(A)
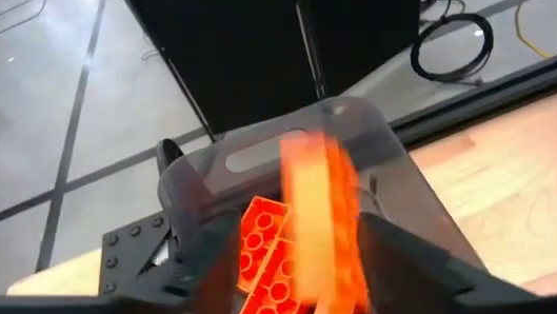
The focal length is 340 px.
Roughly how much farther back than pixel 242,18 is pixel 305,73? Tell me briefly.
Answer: Roughly 188 mm.
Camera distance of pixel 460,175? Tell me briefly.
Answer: Approximately 244 mm.
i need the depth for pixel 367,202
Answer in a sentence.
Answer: I'd estimate 209 mm.
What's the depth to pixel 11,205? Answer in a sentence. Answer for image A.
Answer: The camera is 1740 mm from pixel 11,205.
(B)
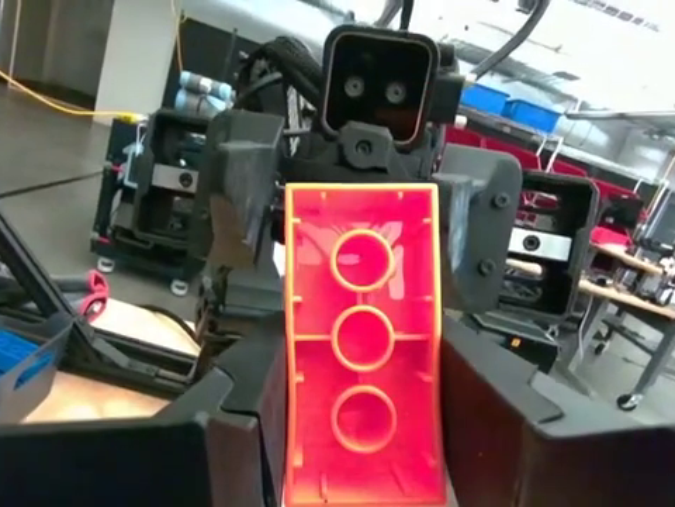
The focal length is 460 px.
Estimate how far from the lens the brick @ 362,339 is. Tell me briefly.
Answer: Close to 97 mm.
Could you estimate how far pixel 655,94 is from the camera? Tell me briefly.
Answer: Somewhere near 4329 mm.
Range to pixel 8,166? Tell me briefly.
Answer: Depth: 3574 mm.
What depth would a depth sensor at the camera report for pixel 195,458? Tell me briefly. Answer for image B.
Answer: Somewhere near 37 mm.
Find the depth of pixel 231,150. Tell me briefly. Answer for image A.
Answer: Close to 225 mm.
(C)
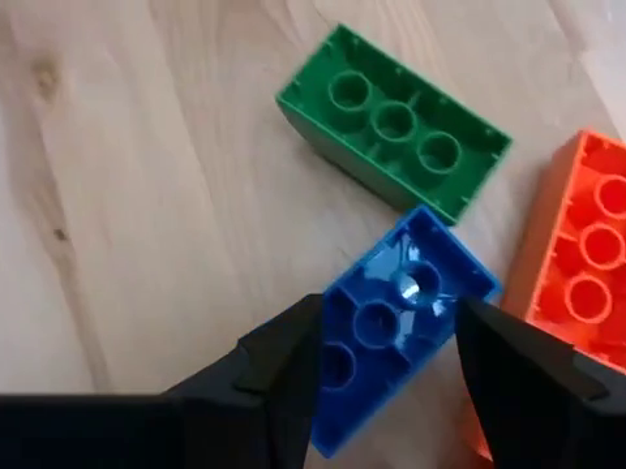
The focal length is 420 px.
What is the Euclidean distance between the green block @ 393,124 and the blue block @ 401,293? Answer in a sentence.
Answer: I'd say 48 mm.
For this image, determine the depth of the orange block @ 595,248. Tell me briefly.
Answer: Depth: 113 mm.
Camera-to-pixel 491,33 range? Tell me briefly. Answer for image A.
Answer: Around 1234 mm.
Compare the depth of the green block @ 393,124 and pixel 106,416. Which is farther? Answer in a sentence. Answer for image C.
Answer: My answer is the green block @ 393,124.
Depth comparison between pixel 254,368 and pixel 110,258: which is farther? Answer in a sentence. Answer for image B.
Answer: Pixel 110,258 is farther.
